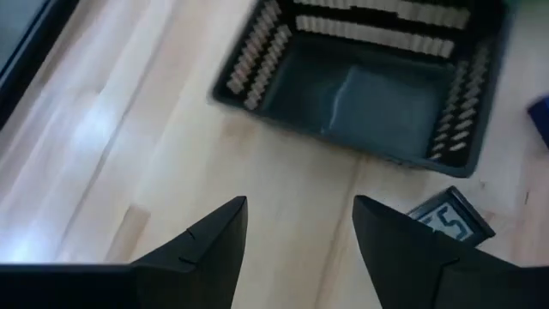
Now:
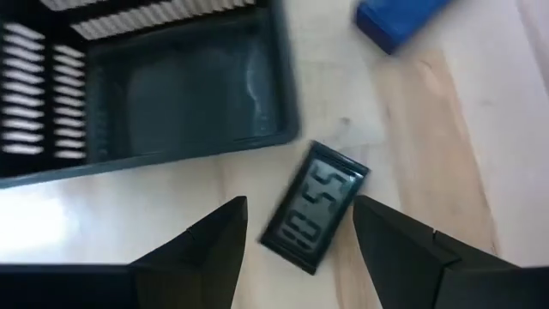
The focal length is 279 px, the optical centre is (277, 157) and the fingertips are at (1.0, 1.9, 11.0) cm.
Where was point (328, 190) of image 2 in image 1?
[447, 232]
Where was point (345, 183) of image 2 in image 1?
[464, 233]
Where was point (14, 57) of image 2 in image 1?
[263, 19]
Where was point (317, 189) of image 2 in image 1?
[437, 226]
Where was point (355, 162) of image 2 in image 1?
[483, 221]
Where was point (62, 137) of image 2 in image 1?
[255, 86]
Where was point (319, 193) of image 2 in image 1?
[437, 230]
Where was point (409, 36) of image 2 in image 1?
out of view
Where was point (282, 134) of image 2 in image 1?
[457, 169]
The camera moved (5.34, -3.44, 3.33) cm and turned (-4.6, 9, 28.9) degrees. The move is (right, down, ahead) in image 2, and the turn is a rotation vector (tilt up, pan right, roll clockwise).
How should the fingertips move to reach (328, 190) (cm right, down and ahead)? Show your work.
Match in image 1: (447, 232)
Lens distortion: small
With the camera's turn undone = (447, 232) rotated by (4.6, -9, -28.9) degrees = (400, 132)
Parallax in x = 400 - 328 = 72 px
Pixels from centre = 400 - 277 = 123 px
Depth = (focal length × move right - pixels from centre × move ahead) / parallax = (279 × 5.34 - 123 × 3.33) / 72 = (1489.86 - 409.59) / 72 = 1080.27 / 72 = 15.0 cm
Right of the camera = (x - centre x) × depth / focal length = (328 - 277) × 15.0 / 279 = 2.7 cm
Down from the camera = (y - centre y) × depth / focal length = (190 - 157) × 15.0 / 279 = 1.8 cm
From the fingertips = (right, down, depth) - fingertips = (2.7, 1.8, 15.0) - (1.0, 1.9, 11.0) = (1.7, -0.1, 4.0) cm
Between the fingers? no
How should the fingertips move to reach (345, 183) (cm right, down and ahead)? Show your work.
Match in image 1: (464, 233)
Lens distortion: small
With the camera's turn undone = (464, 233) rotated by (4.6, -9, -28.9) degrees = (413, 125)
Parallax in x = 413 - 345 = 68 px
Pixels from centre = 413 - 277 = 136 px
Depth = (focal length × move right - pixels from centre × move ahead) / parallax = (279 × 5.34 - 136 × 3.33) / 68 = (1489.86 - 452.88) / 68 = 1036.98 / 68 = 15.2 cm
Right of the camera = (x - centre x) × depth / focal length = (345 - 277) × 15.2 / 279 = 3.7 cm
Down from the camera = (y - centre y) × depth / focal length = (183 - 157) × 15.2 / 279 = 1.4 cm
From the fingertips = (right, down, depth) - fingertips = (3.7, 1.4, 15.2) - (1.0, 1.9, 11.0) = (2.7, -0.5, 4.2) cm
Between the fingers? no
